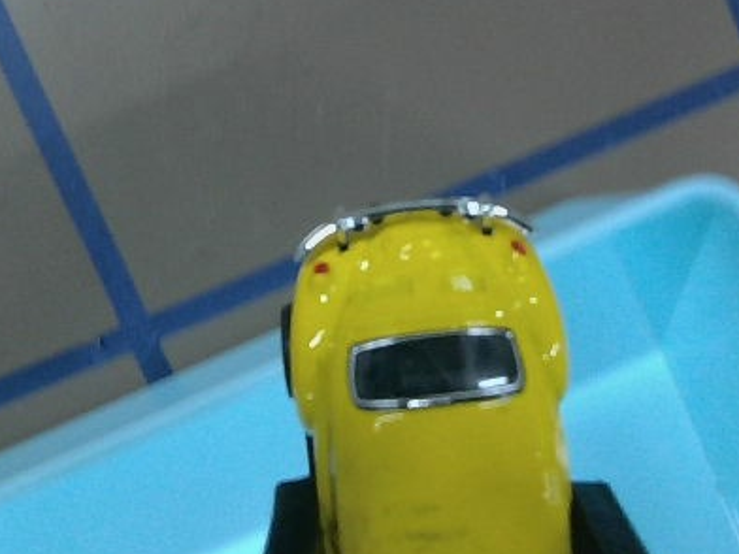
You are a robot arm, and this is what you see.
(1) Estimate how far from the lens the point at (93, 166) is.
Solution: 300 millimetres.
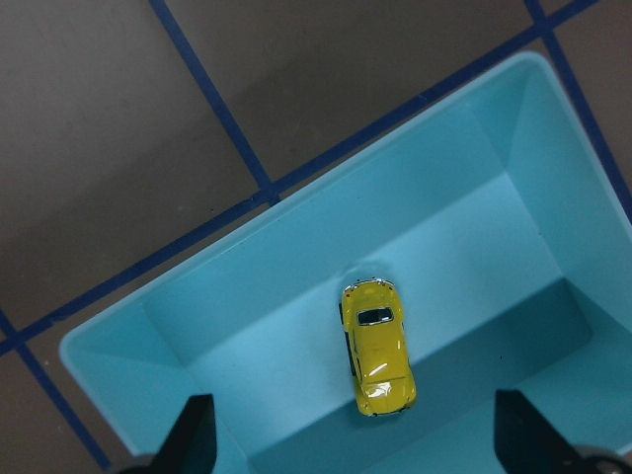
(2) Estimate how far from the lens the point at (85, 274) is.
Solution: 360 millimetres.
